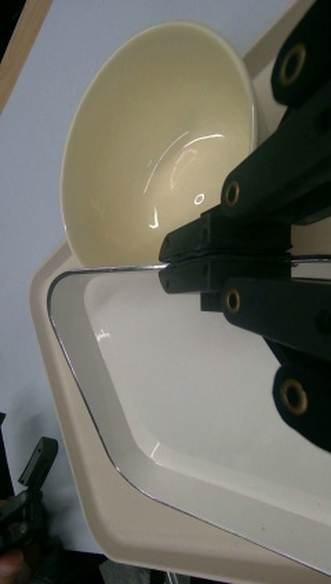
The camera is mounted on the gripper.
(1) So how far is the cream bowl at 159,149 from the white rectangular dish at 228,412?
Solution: 6.8 inches.
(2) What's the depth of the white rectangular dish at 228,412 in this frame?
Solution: 7.0 inches.
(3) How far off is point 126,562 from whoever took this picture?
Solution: 9.3 inches.
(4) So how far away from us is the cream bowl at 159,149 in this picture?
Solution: 7.8 inches.
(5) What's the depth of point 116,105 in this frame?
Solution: 6.5 inches.
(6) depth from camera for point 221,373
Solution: 6.8 inches.
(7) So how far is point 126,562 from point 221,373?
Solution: 7.5 inches.
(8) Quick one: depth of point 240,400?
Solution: 6.7 inches.
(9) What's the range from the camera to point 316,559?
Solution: 5.7 inches.
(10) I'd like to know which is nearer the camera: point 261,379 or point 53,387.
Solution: Point 261,379.
